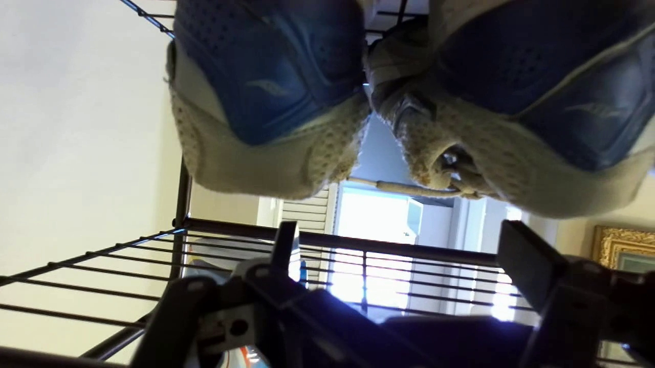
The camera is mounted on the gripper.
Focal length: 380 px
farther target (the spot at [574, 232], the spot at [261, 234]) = the spot at [574, 232]
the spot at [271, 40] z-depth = 10.5 cm
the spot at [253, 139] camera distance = 11.2 cm
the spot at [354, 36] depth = 12.4 cm
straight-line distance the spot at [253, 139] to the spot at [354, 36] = 4.9 cm
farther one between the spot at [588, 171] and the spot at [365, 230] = the spot at [365, 230]
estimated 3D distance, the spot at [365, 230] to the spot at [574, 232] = 166.0 cm
